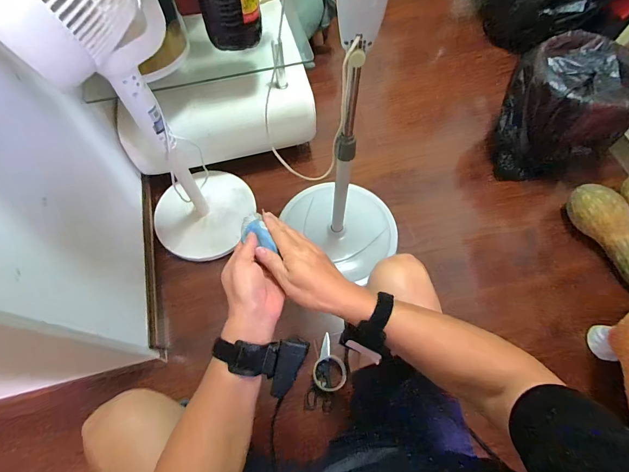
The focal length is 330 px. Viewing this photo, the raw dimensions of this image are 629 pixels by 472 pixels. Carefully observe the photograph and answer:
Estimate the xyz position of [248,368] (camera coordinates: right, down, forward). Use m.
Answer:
(-0.074, 0.148, 0.364)

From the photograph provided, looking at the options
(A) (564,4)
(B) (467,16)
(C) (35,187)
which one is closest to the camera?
(C) (35,187)

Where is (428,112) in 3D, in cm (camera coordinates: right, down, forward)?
(69.9, -75.6, 199.0)

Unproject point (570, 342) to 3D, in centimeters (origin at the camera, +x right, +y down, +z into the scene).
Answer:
(75.8, 31.5, 95.8)

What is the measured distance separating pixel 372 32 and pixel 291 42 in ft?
2.28

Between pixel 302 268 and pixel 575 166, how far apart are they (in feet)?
3.50

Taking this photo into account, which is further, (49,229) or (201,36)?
(201,36)

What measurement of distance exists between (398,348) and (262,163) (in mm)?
857

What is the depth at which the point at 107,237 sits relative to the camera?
796 mm

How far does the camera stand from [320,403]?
2.761ft

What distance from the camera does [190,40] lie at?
894 mm

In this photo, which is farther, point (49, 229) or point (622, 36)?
point (622, 36)

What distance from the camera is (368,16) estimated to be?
0.45 m

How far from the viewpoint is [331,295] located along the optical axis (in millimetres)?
407

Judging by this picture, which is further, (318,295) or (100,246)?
(100,246)

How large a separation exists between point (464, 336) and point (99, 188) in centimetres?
86.4

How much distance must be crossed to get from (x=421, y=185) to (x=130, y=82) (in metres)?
1.95

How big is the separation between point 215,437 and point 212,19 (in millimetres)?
857

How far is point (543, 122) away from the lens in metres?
0.98

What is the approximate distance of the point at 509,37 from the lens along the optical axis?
139.2cm

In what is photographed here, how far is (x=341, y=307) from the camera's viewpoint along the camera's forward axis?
402 mm

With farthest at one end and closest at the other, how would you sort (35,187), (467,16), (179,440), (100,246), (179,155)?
(467,16), (179,155), (100,246), (35,187), (179,440)

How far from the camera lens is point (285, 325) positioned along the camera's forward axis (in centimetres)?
87.4
